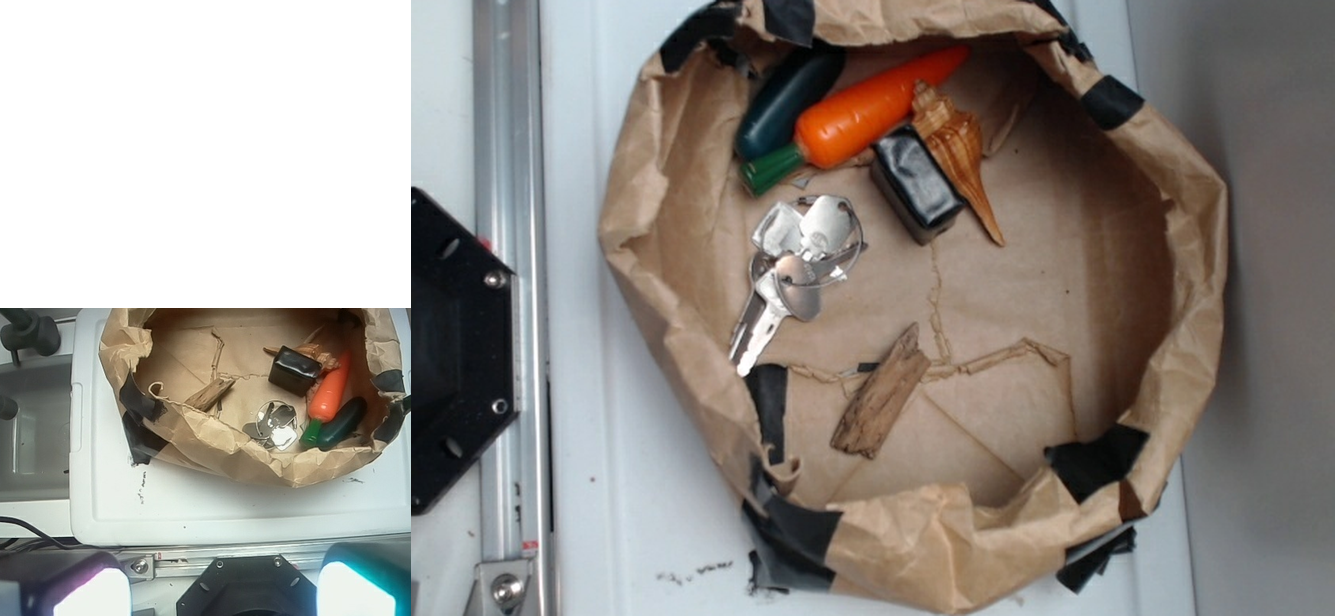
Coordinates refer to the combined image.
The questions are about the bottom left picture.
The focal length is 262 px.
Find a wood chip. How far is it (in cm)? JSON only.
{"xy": [210, 395], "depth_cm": 28.0}
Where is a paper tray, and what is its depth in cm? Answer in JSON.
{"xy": [213, 444], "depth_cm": 18.5}
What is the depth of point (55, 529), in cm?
29.5
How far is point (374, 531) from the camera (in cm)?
28.5
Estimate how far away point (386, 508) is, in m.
0.287
